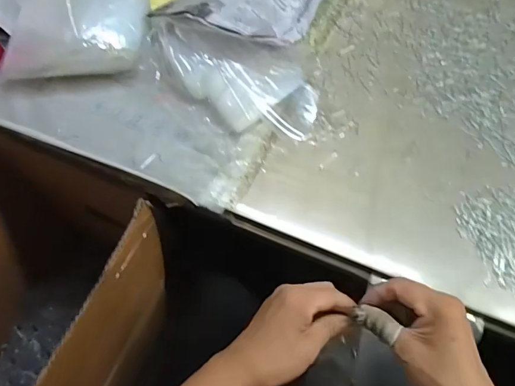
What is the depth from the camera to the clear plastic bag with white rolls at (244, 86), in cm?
50.8
